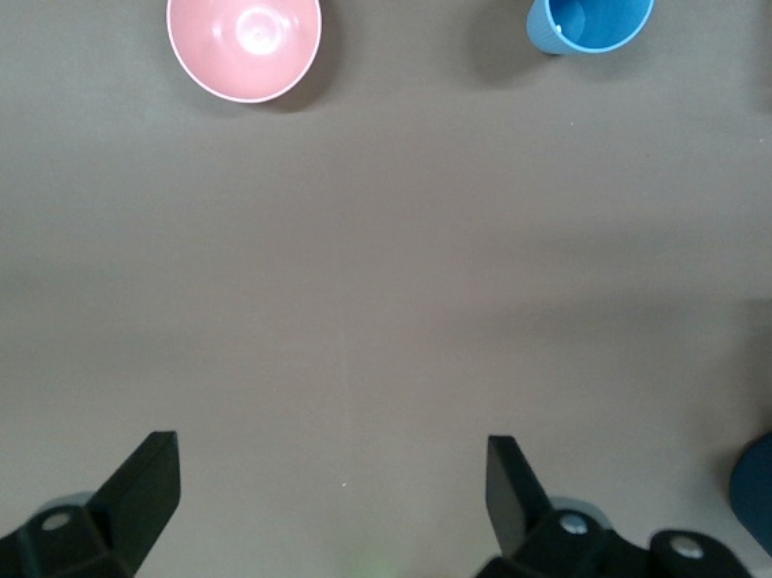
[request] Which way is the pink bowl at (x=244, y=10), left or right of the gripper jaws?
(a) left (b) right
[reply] a
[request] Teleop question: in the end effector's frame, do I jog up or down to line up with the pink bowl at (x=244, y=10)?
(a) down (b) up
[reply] b
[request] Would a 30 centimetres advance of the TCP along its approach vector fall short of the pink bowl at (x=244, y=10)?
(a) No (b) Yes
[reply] b
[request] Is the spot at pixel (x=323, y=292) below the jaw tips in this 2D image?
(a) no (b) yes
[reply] a
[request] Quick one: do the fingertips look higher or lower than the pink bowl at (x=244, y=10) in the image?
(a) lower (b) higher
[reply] a
